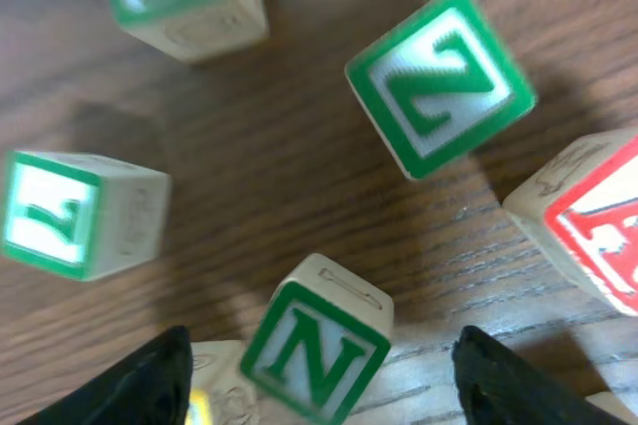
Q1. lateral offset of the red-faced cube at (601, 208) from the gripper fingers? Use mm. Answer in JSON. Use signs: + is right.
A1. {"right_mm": 58}

